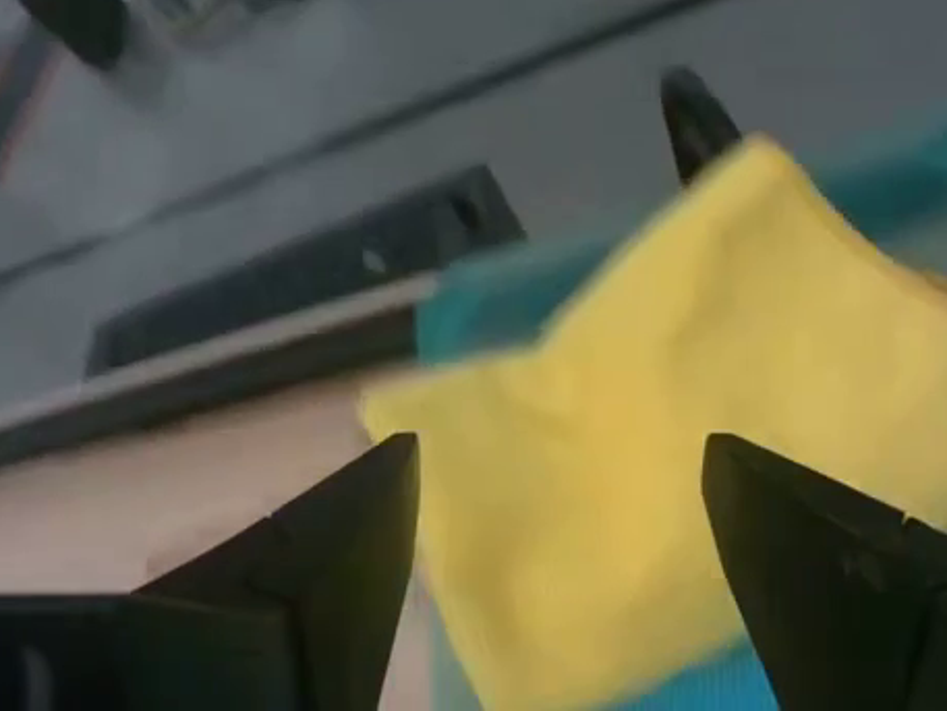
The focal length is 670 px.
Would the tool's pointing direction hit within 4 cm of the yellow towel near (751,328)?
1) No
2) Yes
1

